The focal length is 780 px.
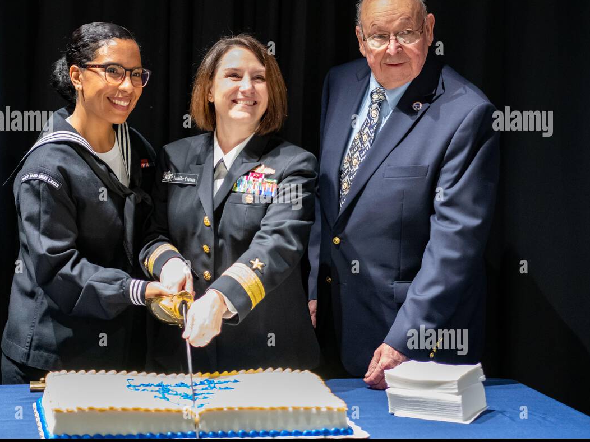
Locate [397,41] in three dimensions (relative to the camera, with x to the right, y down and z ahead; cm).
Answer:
(38, -67, 291)

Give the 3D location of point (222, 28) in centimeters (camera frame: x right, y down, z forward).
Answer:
(-32, -85, 340)

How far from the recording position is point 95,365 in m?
2.80

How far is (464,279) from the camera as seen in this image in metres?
2.69

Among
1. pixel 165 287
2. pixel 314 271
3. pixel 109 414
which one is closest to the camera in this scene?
pixel 109 414

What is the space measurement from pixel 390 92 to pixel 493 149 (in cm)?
46

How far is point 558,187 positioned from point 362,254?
46.0 inches

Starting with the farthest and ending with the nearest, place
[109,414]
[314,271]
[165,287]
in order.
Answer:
[314,271] → [165,287] → [109,414]

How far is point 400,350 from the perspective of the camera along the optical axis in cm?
259

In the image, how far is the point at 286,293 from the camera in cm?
285

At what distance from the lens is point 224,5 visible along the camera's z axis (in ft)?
11.1

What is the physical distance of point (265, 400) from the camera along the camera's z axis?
6.56ft

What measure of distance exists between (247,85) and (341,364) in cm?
118

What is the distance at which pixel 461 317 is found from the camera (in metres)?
2.93

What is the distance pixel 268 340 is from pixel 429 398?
34.4 inches

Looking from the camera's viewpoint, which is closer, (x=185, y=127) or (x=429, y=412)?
(x=429, y=412)

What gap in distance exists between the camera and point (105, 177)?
9.08 ft

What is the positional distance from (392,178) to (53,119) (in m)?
1.27

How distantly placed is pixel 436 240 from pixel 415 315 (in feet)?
0.90

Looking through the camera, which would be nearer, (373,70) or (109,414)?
(109,414)

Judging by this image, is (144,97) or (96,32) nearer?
(96,32)

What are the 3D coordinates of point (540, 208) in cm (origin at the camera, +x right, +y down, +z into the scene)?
(110, -6, 353)

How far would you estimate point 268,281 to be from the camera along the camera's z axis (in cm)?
261
